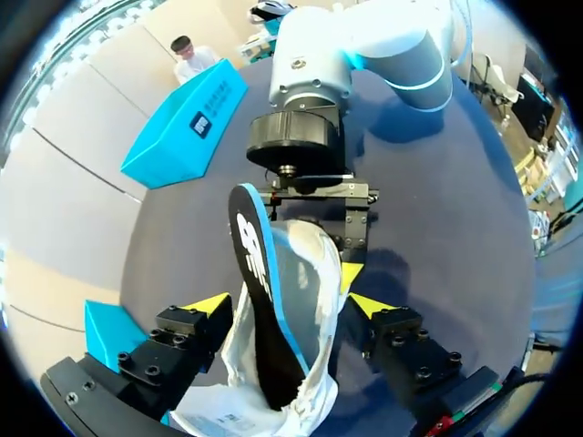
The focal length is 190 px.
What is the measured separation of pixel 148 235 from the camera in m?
0.426

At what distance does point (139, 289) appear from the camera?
36.9 centimetres

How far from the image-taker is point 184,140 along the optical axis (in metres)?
0.337

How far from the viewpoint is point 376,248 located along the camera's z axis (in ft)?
0.707

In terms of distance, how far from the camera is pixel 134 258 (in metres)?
0.426

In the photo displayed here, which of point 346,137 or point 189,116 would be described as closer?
point 346,137

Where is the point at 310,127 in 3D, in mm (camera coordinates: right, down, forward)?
(13, -62, 114)

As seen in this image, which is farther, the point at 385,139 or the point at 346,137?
the point at 346,137

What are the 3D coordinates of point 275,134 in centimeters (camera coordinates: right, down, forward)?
(-0.9, -5.7, 11.4)

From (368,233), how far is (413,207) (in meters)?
0.072

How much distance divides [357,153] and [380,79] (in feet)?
0.834

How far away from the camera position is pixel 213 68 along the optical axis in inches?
16.82

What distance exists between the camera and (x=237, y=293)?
0.264 metres

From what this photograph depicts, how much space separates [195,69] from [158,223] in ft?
6.235

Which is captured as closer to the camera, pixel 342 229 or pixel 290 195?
pixel 290 195

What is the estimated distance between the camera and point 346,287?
0.524 feet

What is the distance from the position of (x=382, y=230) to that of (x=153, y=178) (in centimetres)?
55.7
